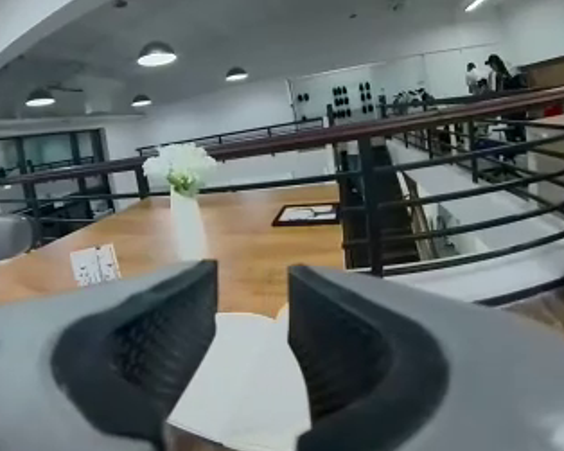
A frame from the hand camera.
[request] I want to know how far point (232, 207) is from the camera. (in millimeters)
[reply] Depth: 1085 millimeters.
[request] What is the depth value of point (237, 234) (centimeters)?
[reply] Depth: 83.6 centimeters.
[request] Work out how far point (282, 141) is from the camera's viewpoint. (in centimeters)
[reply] Point (282, 141) sits about 125.4 centimeters away.
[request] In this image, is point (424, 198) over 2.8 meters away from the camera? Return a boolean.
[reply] false
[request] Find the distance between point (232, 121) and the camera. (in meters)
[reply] Roughly 6.316 meters from the viewpoint.
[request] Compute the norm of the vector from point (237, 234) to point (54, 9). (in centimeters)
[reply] approx 214.9 centimeters
